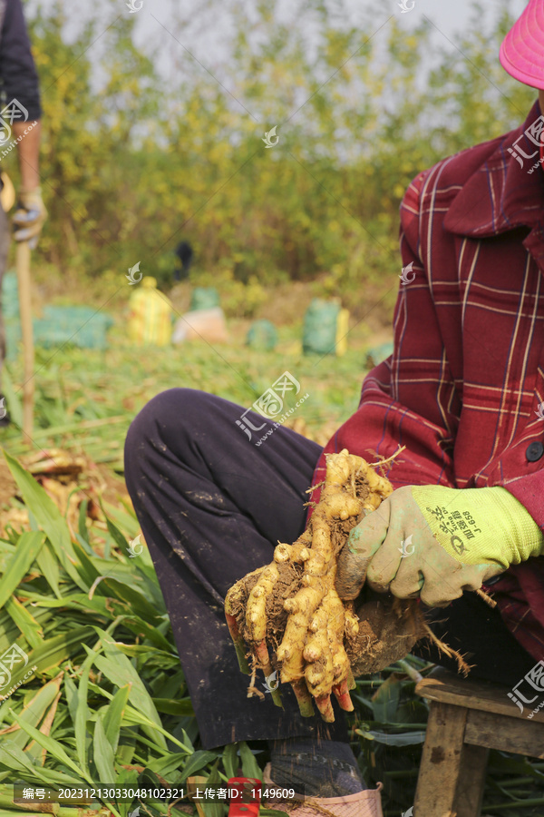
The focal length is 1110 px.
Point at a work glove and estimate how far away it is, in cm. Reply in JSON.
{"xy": [29, 216], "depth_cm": 363.6}
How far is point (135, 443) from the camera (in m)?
2.16
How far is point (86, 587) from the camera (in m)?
2.52
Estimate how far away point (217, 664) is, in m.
2.14
